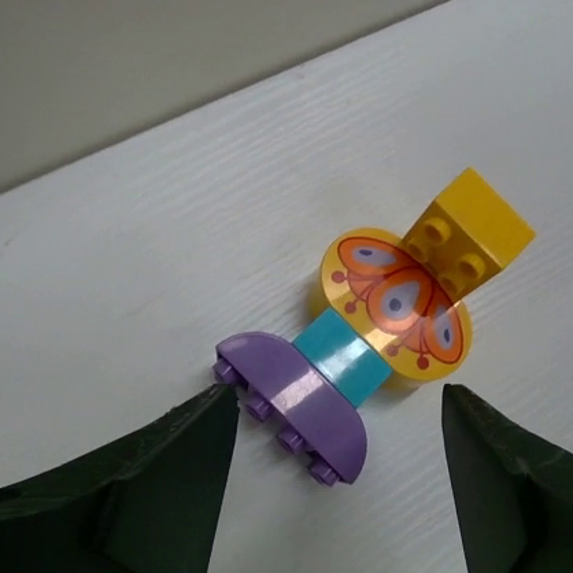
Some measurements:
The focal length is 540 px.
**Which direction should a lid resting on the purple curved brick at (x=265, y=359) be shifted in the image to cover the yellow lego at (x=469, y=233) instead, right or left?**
right

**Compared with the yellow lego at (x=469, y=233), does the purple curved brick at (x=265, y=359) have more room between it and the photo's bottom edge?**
no

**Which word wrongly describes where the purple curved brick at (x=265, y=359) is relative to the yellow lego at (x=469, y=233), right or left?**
right

